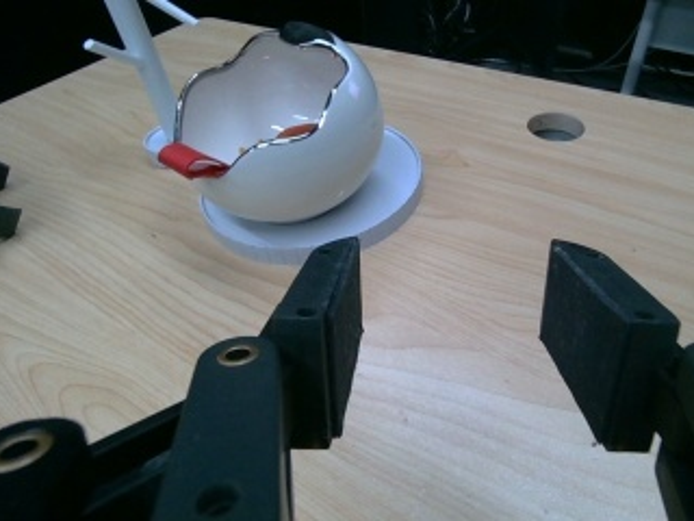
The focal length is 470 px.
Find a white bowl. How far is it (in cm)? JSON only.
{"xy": [280, 116], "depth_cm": 35.1}
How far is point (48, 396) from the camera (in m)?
0.252
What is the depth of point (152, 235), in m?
0.342
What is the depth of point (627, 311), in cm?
7.4
